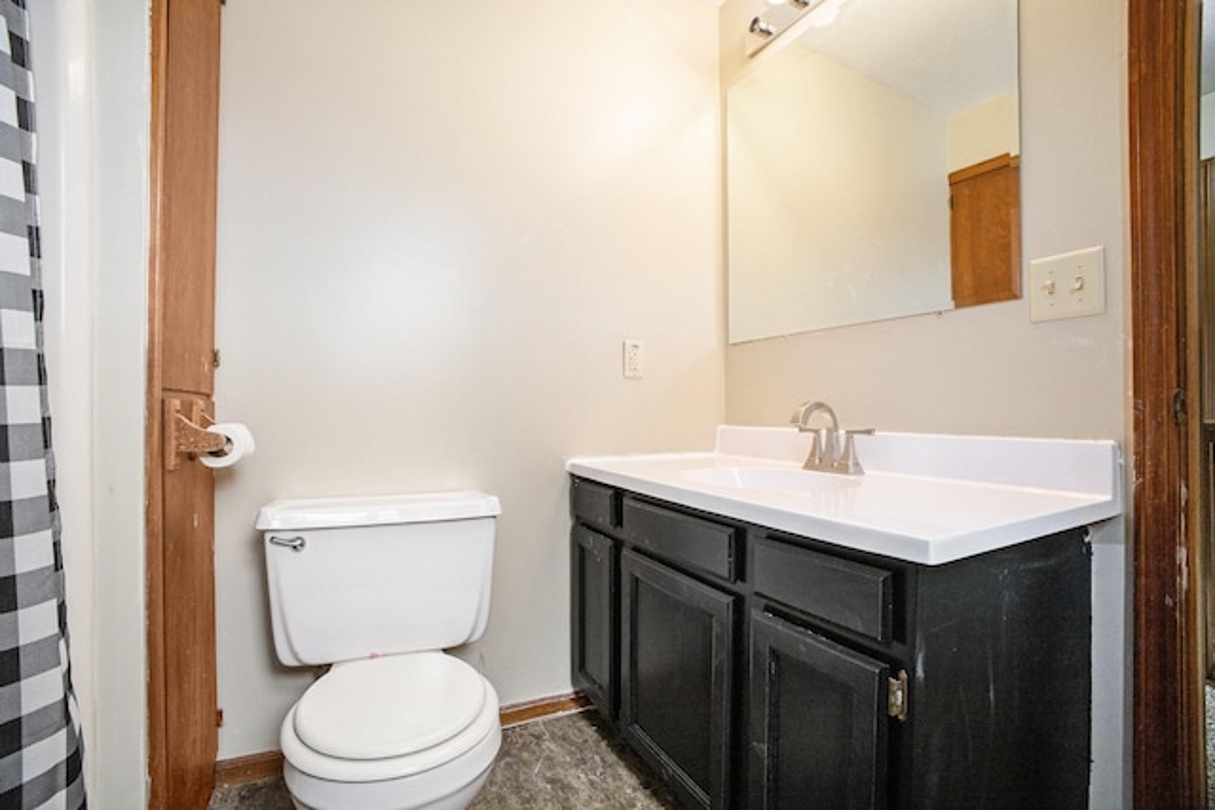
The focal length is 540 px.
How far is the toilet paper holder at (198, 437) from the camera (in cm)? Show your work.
Edges: (174, 396), (174, 469)
True size: about 14.4 cm
Size in pixels = 469 - 396 = 73 px
Distance from the camera = focal length * true size / size in pixels = 540 * 14.4 / 73 = 106.5 cm
